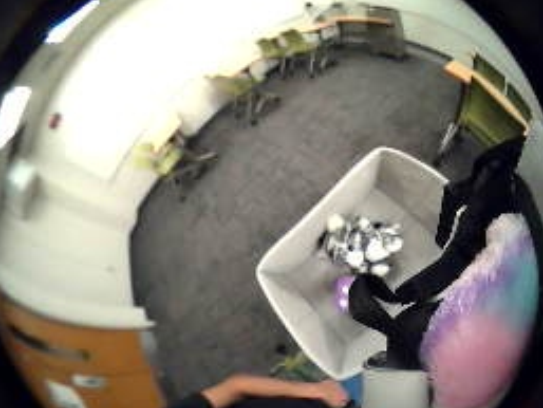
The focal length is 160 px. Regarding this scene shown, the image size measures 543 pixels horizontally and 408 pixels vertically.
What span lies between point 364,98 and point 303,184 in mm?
1219

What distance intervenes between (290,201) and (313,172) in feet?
1.067

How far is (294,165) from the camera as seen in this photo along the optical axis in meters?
1.503

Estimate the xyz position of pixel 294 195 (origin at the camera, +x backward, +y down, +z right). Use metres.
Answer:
(-1.384, -0.071, 0.197)

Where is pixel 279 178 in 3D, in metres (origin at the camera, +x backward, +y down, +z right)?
(-1.524, -0.237, 0.082)

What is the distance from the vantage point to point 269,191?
151.7cm

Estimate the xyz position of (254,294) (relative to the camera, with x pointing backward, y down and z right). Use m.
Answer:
(-1.201, 0.729, -0.118)

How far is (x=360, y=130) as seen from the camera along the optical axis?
4.367 feet

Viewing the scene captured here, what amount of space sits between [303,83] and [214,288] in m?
2.805

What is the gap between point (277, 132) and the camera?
1.797 metres

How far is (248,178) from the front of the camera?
5.594ft

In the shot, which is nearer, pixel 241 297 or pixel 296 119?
pixel 241 297

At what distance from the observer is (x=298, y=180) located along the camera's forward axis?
142.1cm

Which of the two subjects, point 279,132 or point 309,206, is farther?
point 279,132

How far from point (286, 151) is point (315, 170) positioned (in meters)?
0.410

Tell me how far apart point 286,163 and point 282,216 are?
0.532 m

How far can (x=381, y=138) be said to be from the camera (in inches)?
47.40

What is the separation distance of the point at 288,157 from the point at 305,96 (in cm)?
100.9

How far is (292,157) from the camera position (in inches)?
61.18

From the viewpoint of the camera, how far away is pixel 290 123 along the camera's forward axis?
1.762m
